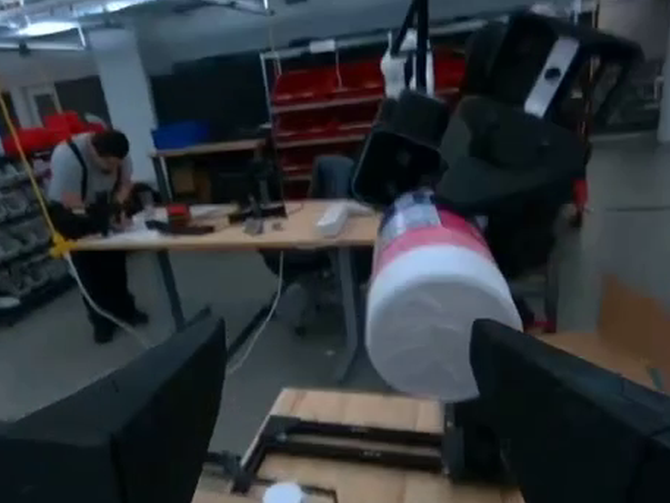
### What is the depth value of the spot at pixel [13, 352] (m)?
3.217m

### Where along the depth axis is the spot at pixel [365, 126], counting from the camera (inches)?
195.5in

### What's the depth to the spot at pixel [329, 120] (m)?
5.058m

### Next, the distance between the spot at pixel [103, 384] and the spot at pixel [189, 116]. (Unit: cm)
565.9cm

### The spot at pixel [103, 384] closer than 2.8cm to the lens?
no

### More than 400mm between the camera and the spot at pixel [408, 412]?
yes

